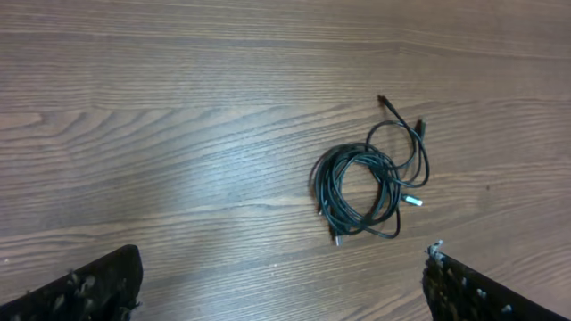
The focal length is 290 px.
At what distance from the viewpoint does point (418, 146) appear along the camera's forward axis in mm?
453

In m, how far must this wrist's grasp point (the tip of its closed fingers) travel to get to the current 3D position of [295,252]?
0.291

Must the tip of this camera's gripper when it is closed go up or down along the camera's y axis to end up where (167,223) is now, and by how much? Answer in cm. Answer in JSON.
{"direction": "down", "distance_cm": 3.7}

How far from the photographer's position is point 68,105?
31.1cm

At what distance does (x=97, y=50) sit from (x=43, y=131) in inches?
4.19

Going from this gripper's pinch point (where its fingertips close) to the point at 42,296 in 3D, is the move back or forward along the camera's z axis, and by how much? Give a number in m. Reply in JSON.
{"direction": "back", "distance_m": 0.035}

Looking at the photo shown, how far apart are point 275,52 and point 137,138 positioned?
0.686 ft

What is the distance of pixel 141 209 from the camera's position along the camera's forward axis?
0.322 meters

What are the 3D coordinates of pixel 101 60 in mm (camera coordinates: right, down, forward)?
(-211, -115, 327)

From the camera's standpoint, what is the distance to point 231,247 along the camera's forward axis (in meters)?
0.348

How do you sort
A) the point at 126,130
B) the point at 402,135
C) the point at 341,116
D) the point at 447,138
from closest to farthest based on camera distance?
the point at 126,130
the point at 341,116
the point at 402,135
the point at 447,138

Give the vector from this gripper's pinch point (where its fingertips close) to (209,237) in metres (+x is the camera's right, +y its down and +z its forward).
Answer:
(-0.090, 0.057, 0.247)

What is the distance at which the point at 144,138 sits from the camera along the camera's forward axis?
33.2 cm

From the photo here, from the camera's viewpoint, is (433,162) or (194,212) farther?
(433,162)

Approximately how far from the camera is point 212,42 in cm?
37.1

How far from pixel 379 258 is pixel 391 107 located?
223 mm

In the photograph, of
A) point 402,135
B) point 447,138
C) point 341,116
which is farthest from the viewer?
point 447,138

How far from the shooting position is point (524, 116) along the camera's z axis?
549 mm

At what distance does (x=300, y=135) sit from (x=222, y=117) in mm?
105

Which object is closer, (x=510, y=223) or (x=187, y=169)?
(x=187, y=169)

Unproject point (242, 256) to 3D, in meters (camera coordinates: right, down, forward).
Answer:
(-0.054, 0.116, 0.351)

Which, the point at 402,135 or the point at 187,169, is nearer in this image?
the point at 187,169

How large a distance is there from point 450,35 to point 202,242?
531mm

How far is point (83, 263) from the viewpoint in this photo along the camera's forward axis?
29.9 centimetres

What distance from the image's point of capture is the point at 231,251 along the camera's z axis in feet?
1.141

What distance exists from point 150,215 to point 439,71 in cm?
49.4

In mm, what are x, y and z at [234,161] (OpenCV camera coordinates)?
(-65, 1, 362)
